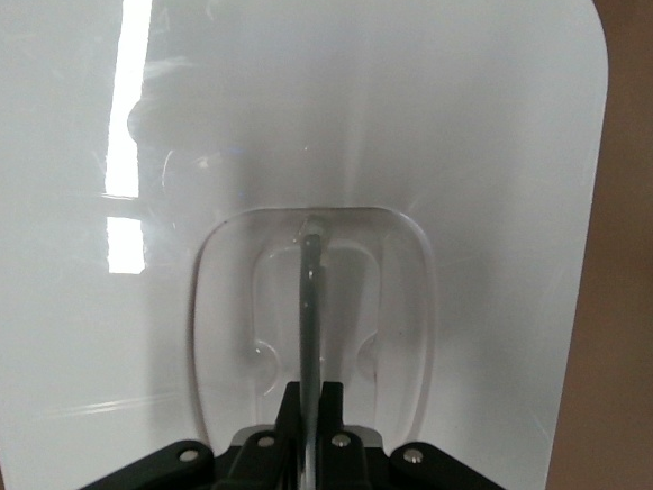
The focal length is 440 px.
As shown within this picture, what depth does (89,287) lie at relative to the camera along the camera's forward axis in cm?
19.0

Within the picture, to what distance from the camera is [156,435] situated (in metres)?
0.202

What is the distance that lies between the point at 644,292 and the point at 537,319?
1.118ft

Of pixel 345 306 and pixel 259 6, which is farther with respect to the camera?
pixel 345 306

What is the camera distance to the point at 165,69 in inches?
6.89

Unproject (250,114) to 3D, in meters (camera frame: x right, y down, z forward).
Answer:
(-0.032, -0.055, 0.185)

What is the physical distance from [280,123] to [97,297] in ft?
0.360

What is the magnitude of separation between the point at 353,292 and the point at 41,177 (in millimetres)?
139

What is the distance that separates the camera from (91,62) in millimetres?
167

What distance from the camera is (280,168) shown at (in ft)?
0.639

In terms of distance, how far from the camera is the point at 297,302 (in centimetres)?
19.8

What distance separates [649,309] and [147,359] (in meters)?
0.520

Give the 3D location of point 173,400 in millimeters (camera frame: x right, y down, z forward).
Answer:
(-71, 72, 203)

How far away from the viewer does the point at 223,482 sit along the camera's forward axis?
9.4 centimetres

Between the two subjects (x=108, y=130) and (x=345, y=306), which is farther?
(x=345, y=306)

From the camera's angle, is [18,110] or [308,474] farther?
[18,110]

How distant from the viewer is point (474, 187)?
206 mm
